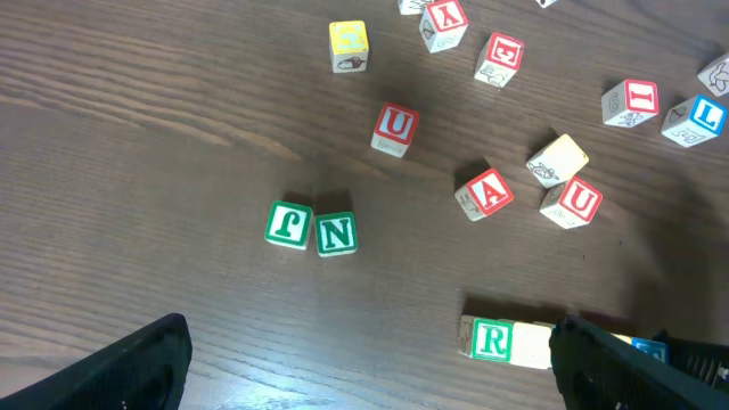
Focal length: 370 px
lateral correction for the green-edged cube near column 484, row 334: right
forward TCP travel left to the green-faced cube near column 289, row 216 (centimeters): 17.1
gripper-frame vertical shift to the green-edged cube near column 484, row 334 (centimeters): down by 13.1
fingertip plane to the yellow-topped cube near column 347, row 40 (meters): 0.264
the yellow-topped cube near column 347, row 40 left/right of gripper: left
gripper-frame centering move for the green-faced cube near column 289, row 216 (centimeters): left by 5.6, down by 5.6
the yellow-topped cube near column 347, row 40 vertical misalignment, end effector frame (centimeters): up by 6.0
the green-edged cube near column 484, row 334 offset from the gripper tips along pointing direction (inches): 5.1
